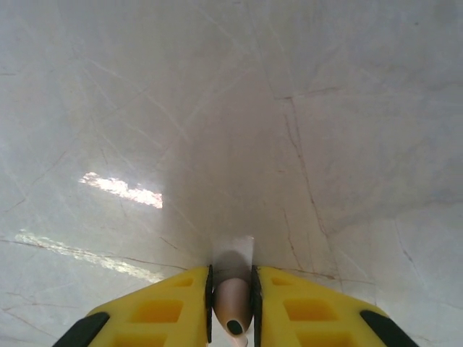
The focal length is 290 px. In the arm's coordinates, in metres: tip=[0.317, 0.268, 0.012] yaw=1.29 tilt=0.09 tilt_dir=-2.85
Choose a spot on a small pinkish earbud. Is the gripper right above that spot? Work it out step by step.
Small pinkish earbud: pixel (231, 307)
Spot straight below the gripper: (232, 281)
Offset right in the picture ≈ 0.000 m
Offset up in the picture ≈ 0.000 m
Picture right, in the arm's axes = (cos(yaw), sin(yaw)) = (cos(1.29), sin(1.29)) = (0.277, 0.961)
Picture up, in the arm's axes = (-sin(yaw), cos(yaw)) = (-0.961, 0.277)
Move = offset right * picture right + offset up * picture up = 0.000 * (0.277, 0.961) + 0.000 * (-0.961, 0.277) = (0.000, 0.000) m
New position = tip + move = (0.317, 0.268) + (0.000, 0.000) = (0.317, 0.268) m
Length of the move = sqrt(0.000^2 + 0.000^2) = 0.000 m
Lined up (within 0.02 m)? 0.000 < 0.02, so yes
